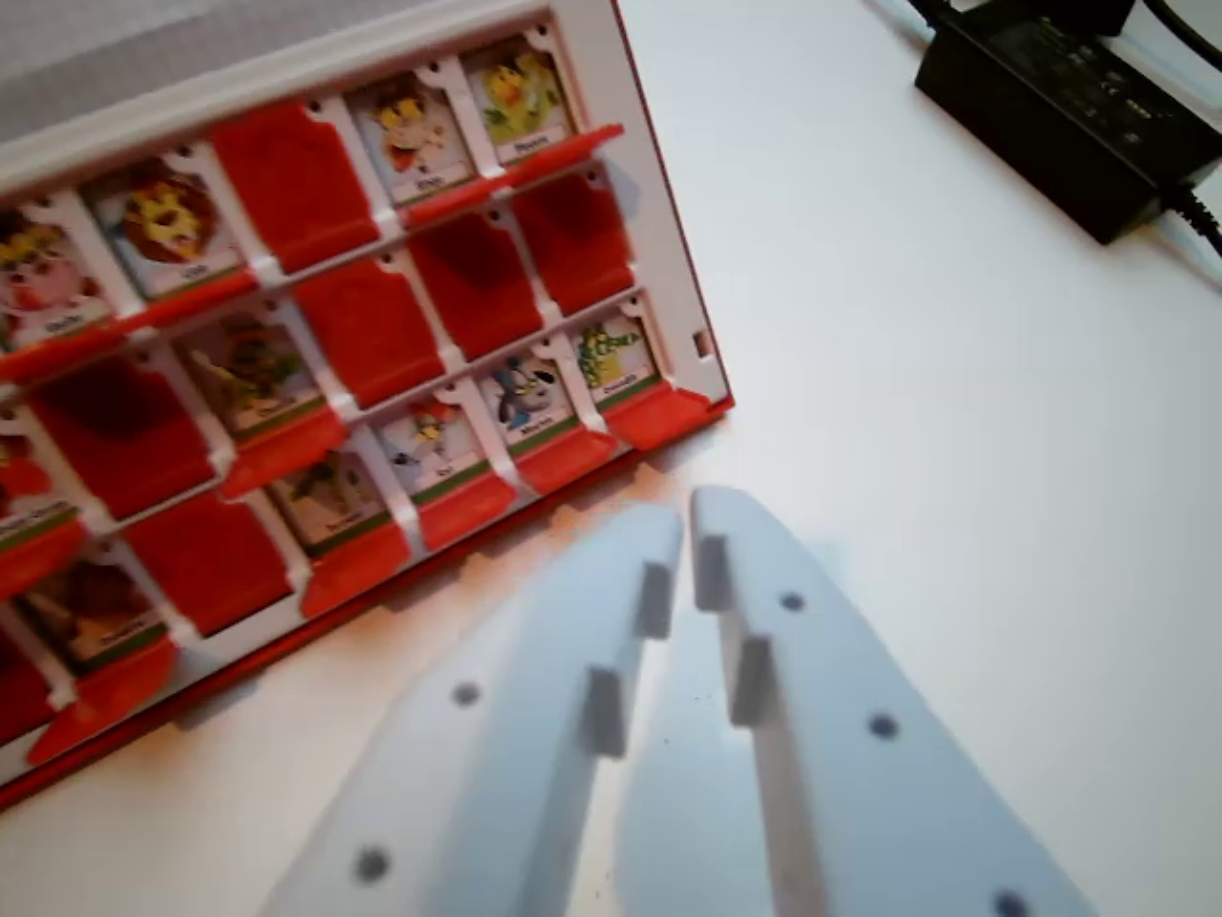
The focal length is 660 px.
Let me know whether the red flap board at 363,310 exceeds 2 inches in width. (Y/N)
N
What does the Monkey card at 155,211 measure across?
1.0 inches
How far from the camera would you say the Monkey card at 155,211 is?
6.2 inches
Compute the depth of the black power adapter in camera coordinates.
9.8 inches
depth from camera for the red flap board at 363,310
6.9 inches
